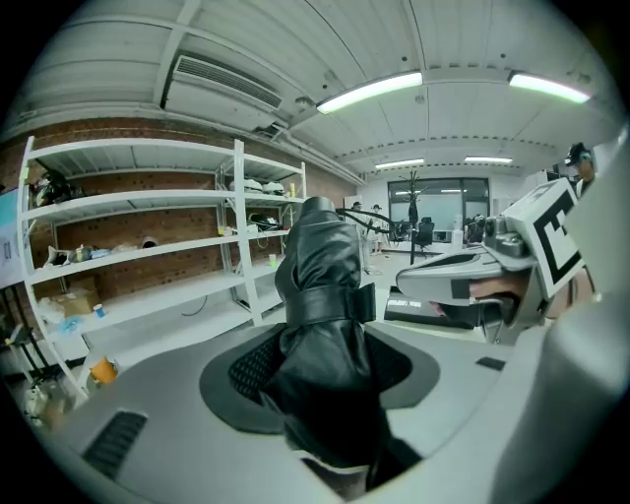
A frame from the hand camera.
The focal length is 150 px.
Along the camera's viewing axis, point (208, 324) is 122 centimetres out.
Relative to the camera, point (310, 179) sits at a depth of 313 centimetres.
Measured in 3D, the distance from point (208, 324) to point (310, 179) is 316 centimetres.
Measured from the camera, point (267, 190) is 169 centimetres away.
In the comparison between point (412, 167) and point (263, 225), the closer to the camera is point (263, 225).
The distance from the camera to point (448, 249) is 372 centimetres.
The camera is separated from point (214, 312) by 143 centimetres.
